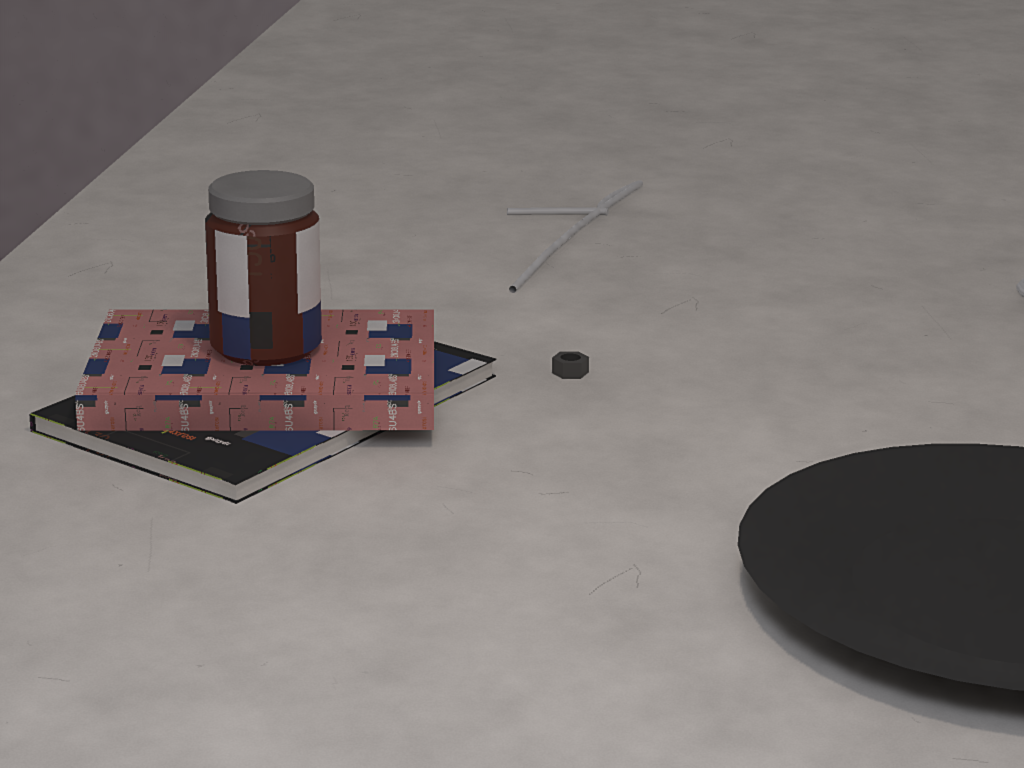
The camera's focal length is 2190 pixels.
the nut at <570, 365> z distance from camera: 129 centimeters
sensor-to-book at <223, 393> distance: 118 centimeters
distance from camera to the jar at <263, 267>: 119 centimeters
distance the nut at <570, 365> to the spot at <484, 115>: 60 centimeters
distance camera to the spot at <202, 345>: 125 centimeters
